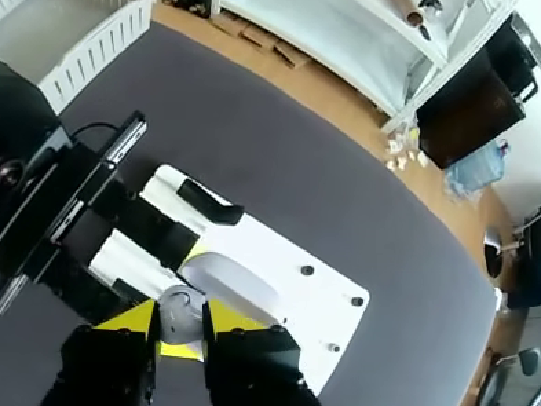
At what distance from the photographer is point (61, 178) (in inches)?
4.35

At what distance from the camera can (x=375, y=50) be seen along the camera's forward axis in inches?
58.19

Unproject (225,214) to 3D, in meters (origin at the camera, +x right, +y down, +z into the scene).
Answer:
(-0.045, 0.011, 0.285)

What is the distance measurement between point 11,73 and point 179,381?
299 mm

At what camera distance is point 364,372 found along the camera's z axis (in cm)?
31.9

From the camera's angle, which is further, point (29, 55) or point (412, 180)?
point (412, 180)

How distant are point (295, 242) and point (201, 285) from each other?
234 mm

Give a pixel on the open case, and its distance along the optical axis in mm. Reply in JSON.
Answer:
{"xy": [236, 282], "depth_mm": 110}

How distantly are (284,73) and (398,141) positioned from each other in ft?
2.281

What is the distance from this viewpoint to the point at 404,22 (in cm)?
93.4

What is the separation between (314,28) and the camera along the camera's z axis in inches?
54.13

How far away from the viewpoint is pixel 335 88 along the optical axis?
4.800 ft

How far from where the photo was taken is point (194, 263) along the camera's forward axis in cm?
11.0

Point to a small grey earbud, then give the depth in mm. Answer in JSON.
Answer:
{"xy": [176, 313], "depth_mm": 101}

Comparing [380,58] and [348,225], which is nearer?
[348,225]

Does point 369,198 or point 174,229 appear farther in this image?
point 369,198

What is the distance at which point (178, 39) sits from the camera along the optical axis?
370mm

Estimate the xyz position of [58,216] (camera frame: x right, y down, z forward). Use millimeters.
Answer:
(-96, 7, 107)

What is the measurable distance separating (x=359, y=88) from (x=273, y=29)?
0.527m
